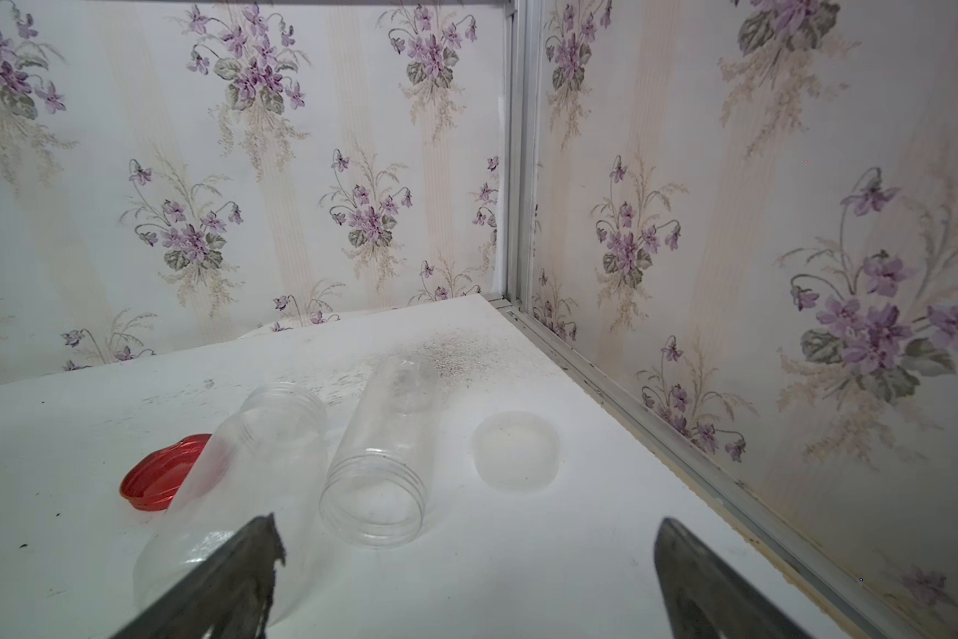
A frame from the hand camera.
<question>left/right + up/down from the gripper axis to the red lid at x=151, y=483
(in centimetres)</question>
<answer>22.5 to the left / 12.4 down</answer>
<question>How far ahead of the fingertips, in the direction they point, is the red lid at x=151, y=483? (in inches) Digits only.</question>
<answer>5.0</answer>
